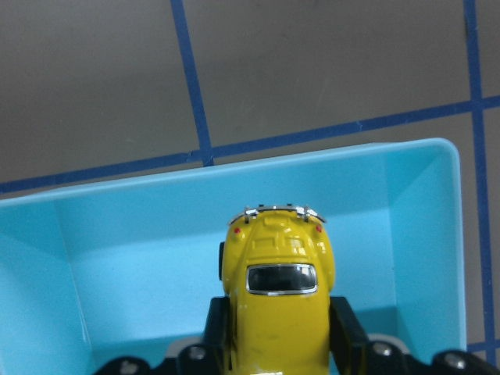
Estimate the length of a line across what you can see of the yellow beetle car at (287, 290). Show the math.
Real size ≈ 4.2 cm
Opposite edges: (224, 290), (330, 290)
Apparent size = 330 - 224 = 106 px
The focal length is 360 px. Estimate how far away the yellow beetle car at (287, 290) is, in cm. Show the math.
Distance from the camera = focal length * real size / apparent size = 360 * 4.2 / 106 = 14.3 cm
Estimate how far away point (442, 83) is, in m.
0.308
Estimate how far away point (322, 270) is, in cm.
14.0
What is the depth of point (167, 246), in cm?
33.3
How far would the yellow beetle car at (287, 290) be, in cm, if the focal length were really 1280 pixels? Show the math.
Distance from the camera = focal length * real size / apparent size = 1280 * 4.2 / 106 = 50.7 cm
